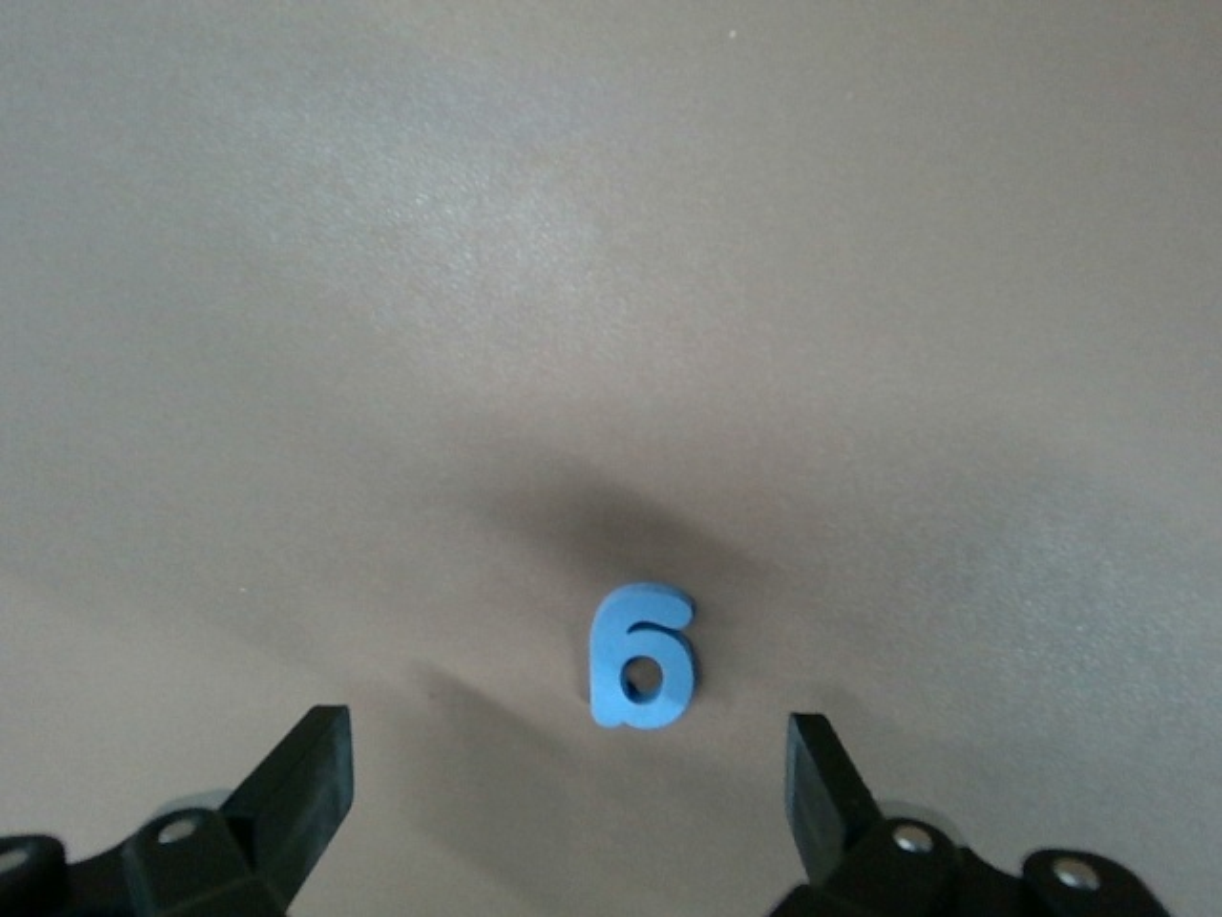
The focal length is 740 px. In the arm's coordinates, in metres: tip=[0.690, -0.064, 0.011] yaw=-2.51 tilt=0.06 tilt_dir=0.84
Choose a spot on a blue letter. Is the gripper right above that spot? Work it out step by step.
Blue letter: pixel (644, 656)
Going straight down, the gripper lands at: (577, 716)
Offset right in the picture ≈ 0.017 m
Offset up in the picture ≈ 0.016 m
Picture right, in the arm's axes = (cos(yaw), sin(yaw)) = (cos(-2.51), sin(-2.51)) = (-0.807, -0.590)
Picture up, in the arm's axes = (-sin(yaw), cos(yaw)) = (0.590, -0.807)
Move = offset right × picture right + offset up × picture up = 0.017 × (-0.807, -0.590) + 0.016 × (0.590, -0.807) = (-0.004, -0.023) m
Goal = tip + move = (0.690, -0.064) + (-0.004, -0.023) = (0.686, -0.087) m
Length of the move = √((-0.004)² + (-0.023)²) = 0.023 m
Lined up (within 0.02 m)? 0.023 ≥ 0.02, so no
